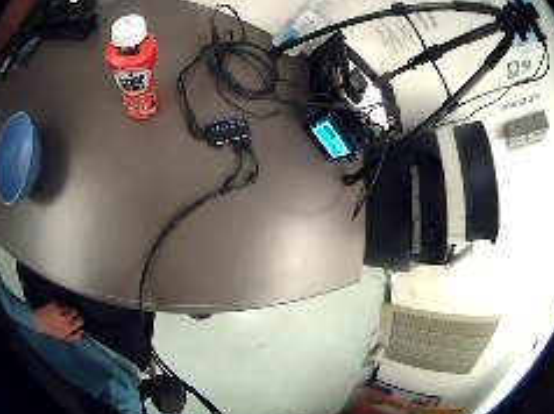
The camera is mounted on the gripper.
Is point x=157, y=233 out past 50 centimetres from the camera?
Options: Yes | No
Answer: No
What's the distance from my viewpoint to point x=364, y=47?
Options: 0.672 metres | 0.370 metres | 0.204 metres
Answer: 0.370 metres
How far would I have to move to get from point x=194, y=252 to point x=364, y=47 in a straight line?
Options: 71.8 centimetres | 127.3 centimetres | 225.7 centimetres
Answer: 71.8 centimetres
